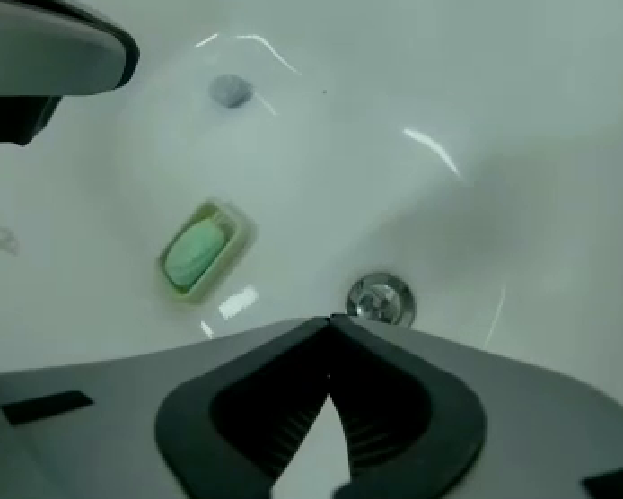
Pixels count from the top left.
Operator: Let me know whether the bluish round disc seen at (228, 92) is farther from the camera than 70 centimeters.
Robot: no
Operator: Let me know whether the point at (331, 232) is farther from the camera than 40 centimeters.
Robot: no
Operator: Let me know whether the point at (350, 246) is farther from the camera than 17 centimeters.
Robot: yes
